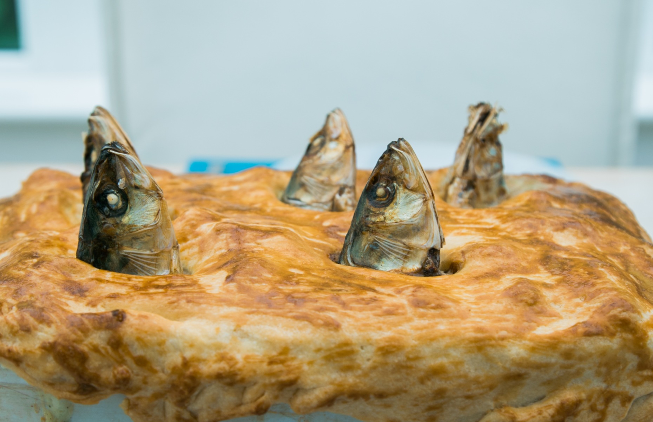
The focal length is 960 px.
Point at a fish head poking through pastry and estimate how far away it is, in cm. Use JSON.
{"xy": [395, 218], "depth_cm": 35.3}
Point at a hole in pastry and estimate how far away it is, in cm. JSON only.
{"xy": [443, 265], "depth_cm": 37.5}
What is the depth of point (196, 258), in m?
0.368
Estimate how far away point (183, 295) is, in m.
0.323
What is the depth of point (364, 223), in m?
0.356
